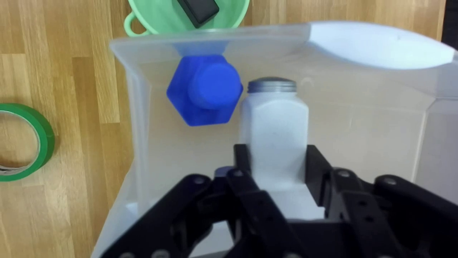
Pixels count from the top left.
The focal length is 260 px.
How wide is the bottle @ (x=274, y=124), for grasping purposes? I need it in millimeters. 41 millimeters
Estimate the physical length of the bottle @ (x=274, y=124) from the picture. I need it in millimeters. 68 millimeters
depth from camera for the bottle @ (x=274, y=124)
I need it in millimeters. 153 millimeters
